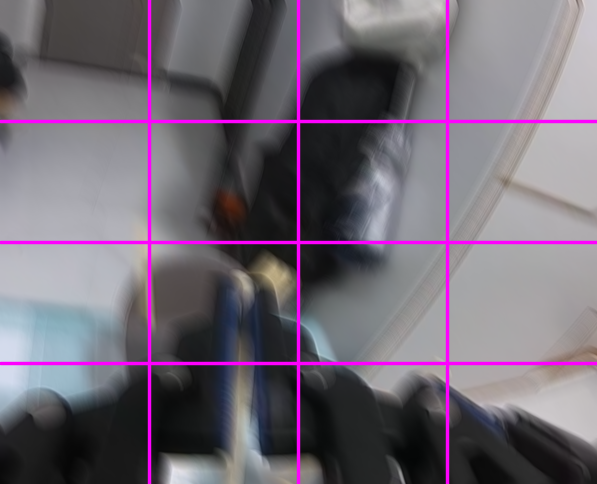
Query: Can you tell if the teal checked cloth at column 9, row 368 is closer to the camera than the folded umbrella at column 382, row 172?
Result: yes
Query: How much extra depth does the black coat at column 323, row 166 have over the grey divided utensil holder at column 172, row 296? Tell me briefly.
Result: Estimated 30 centimetres.
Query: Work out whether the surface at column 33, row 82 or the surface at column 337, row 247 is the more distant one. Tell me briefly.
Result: The surface at column 33, row 82.
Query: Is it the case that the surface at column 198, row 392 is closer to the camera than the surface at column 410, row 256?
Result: yes
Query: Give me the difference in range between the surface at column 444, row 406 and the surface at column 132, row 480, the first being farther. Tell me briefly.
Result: About 2 centimetres.
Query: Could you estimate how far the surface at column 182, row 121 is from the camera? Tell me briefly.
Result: I'd say 199 centimetres.
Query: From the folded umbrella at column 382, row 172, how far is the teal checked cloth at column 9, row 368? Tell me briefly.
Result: The distance is about 55 centimetres.
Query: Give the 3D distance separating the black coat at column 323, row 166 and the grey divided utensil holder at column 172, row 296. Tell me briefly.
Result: Estimated: 36 centimetres.
